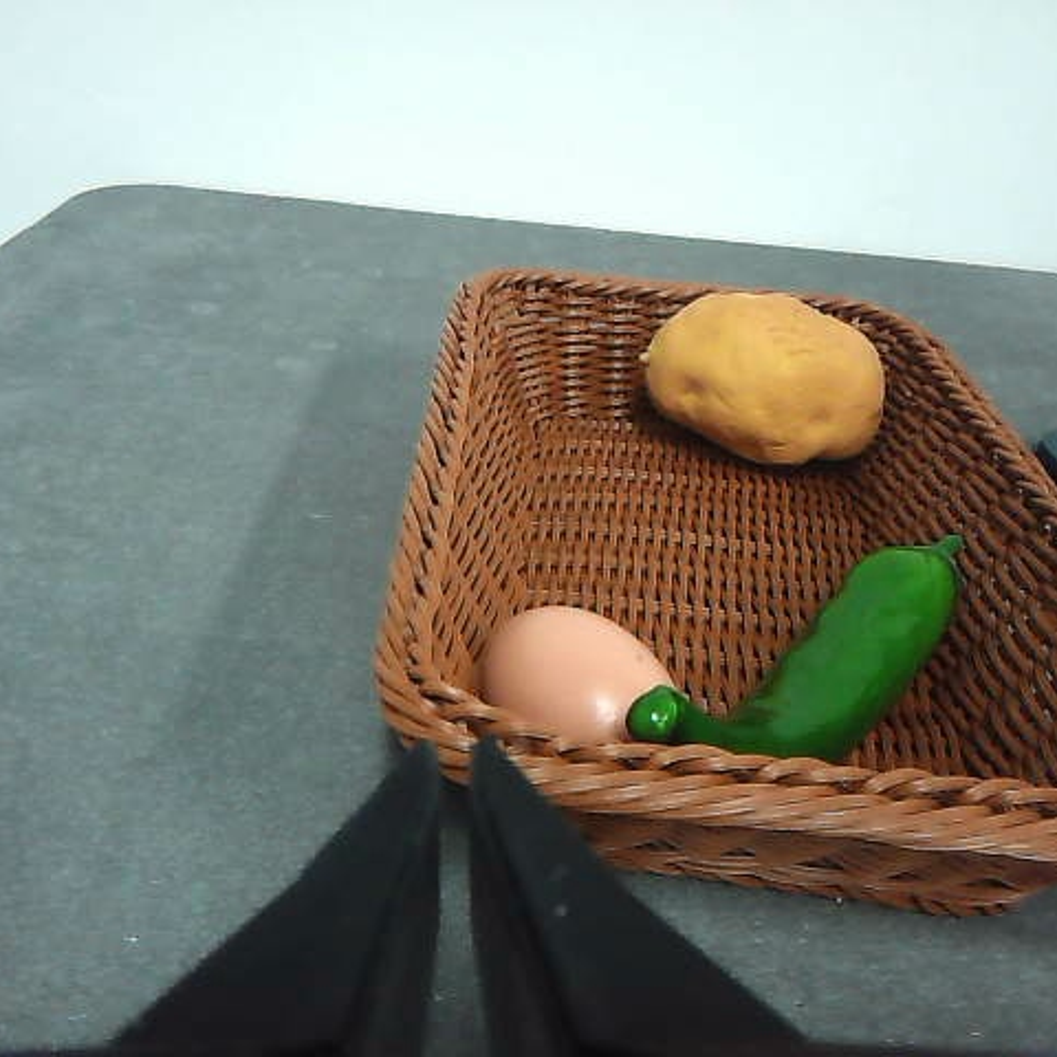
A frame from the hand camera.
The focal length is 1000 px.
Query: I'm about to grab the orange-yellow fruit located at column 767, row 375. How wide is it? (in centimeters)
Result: Best guess: 6.3 cm.
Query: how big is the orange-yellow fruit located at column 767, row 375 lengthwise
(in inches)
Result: About 3.6 in, I think.
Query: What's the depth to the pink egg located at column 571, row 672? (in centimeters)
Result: Estimated at 24.8 cm.
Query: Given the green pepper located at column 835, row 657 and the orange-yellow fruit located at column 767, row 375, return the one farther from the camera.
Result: The orange-yellow fruit is the farther one.
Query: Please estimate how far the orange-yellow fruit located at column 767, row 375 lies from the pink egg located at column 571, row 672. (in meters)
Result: 0.176 m
